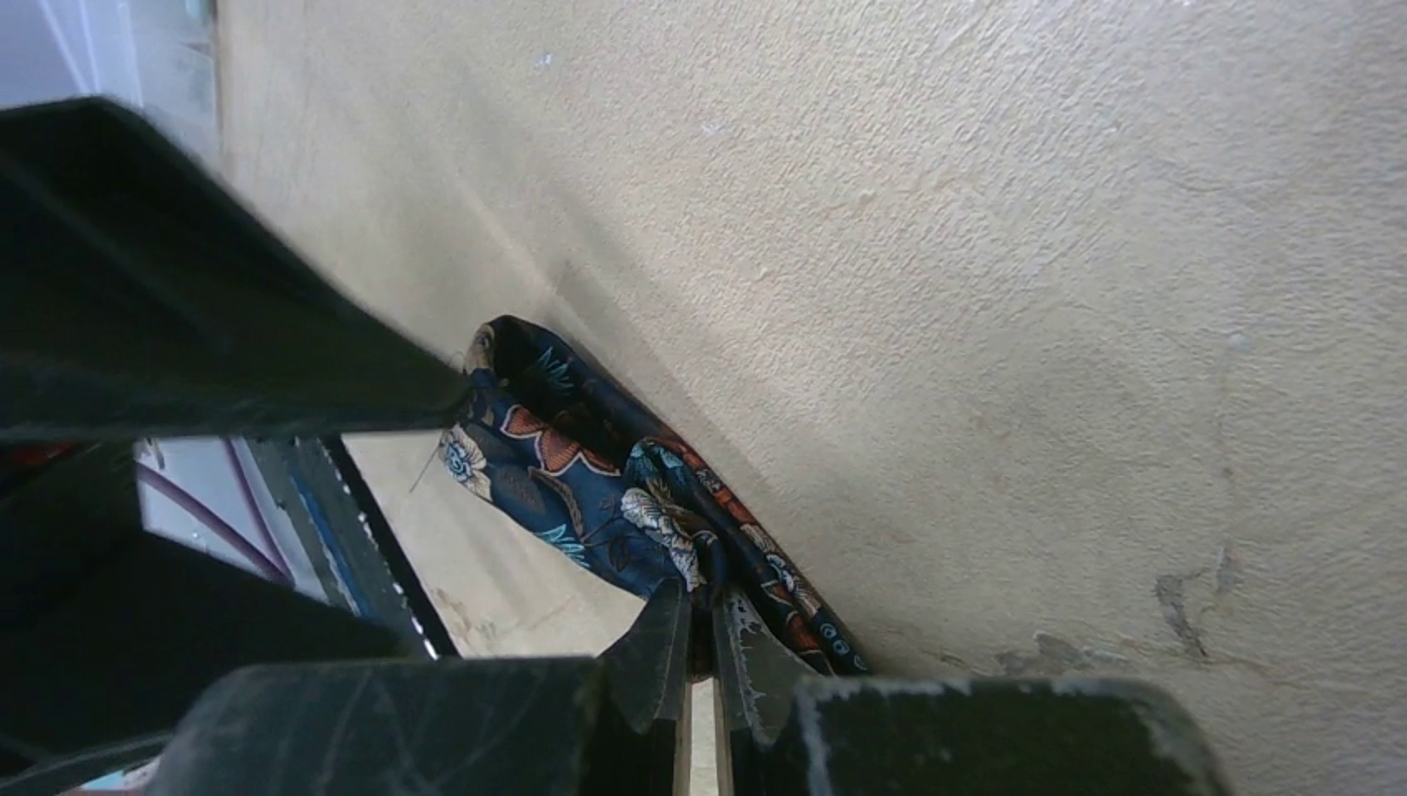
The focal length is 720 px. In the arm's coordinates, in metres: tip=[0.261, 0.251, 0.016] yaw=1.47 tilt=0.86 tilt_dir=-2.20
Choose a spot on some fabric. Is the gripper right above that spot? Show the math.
Fabric: at (559, 448)
Where the gripper would land: (742, 563)
Offset right in the picture ~ -0.031 m
Offset up in the picture ~ 0.024 m
Picture right, in the arm's axes = (cos(yaw), sin(yaw)) = (cos(1.47), sin(1.47)) = (0.101, 0.995)
Picture up, in the arm's axes = (-sin(yaw), cos(yaw)) = (-0.995, 0.101)
Move = offset right * picture right + offset up * picture up = -0.031 * (0.101, 0.995) + 0.024 * (-0.995, 0.101) = (-0.027, -0.028) m
Goal = tip + move = (0.261, 0.251) + (-0.027, -0.028) = (0.234, 0.223) m
Distance to move = sqrt((-0.027)**2 + (-0.028)**2) = 0.039 m
Lined up (within 0.02 m)? 0.039 >= 0.02, so no
